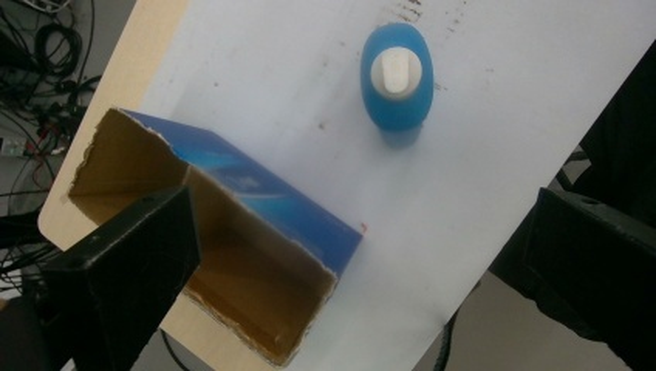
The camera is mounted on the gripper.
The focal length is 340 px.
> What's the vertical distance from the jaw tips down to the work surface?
30.1 cm
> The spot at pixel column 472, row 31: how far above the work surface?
0.0 cm
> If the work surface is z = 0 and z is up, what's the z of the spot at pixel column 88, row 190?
14.1 cm
